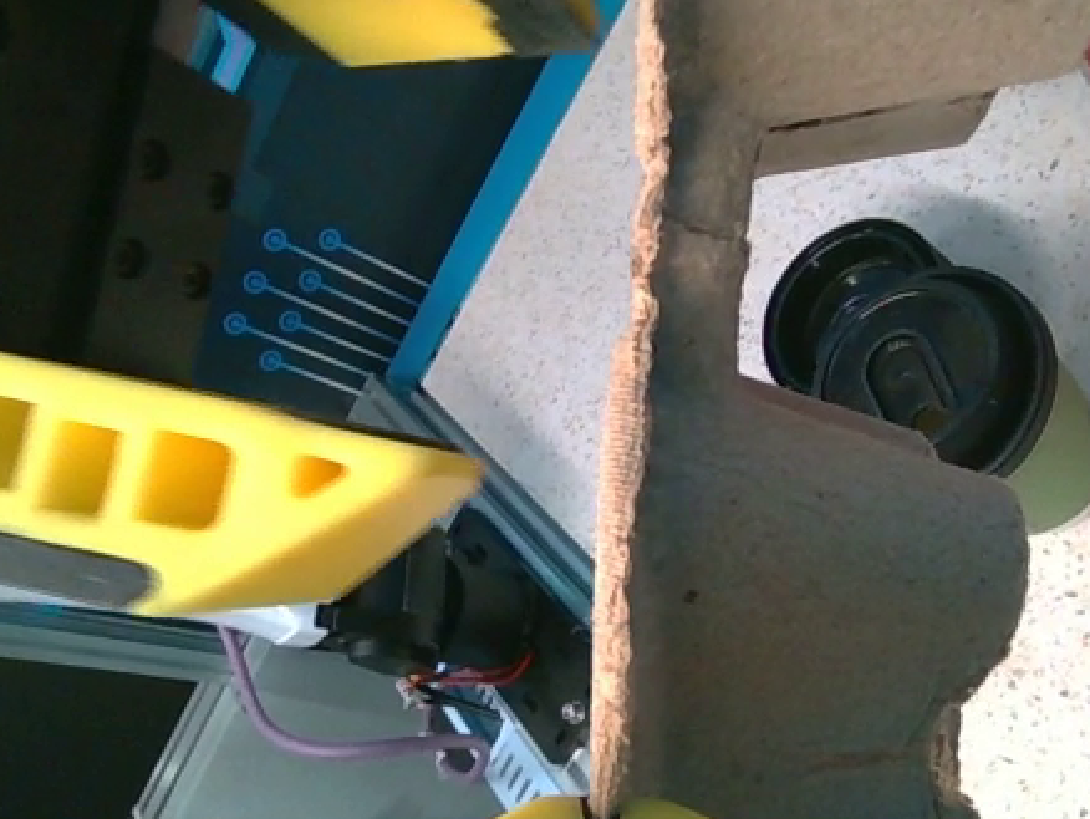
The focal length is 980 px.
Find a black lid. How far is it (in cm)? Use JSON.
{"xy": [941, 352], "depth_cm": 32.6}
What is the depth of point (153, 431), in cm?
10.8
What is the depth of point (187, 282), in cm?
16.9
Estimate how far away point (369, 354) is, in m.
0.839
